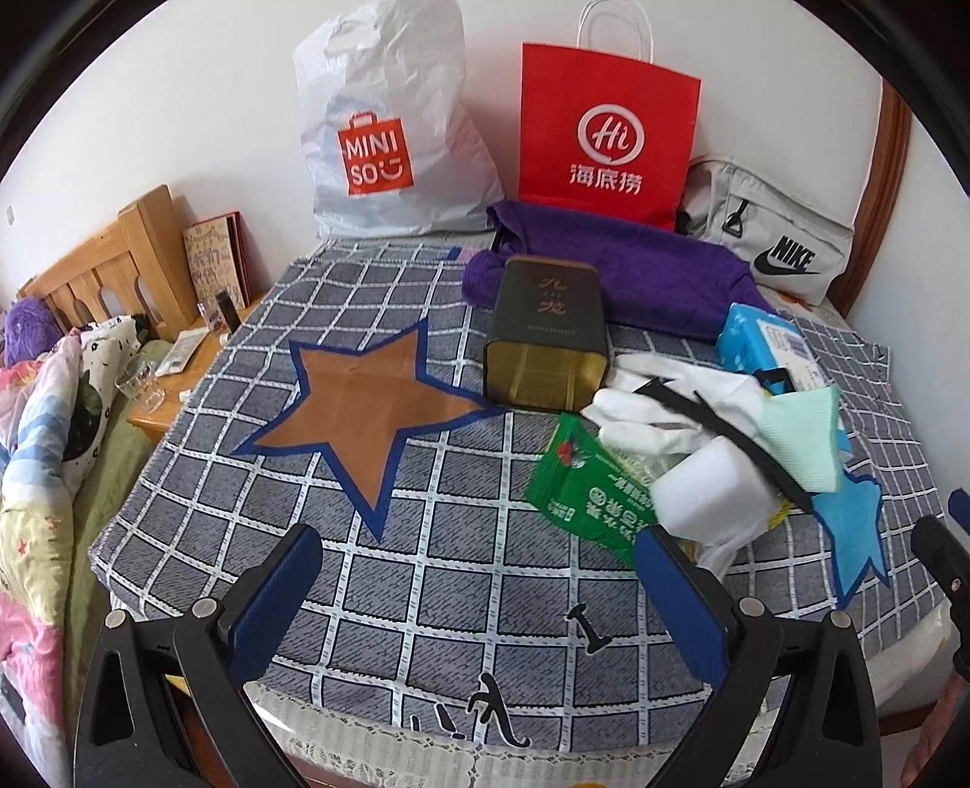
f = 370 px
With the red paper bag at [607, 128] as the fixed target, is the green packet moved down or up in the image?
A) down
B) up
B)

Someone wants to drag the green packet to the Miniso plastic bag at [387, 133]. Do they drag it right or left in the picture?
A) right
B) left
B)

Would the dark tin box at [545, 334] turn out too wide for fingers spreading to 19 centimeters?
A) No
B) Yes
A)

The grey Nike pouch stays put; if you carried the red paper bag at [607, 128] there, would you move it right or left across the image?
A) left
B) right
B)

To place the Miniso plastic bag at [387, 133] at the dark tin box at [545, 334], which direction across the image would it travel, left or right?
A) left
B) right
B)

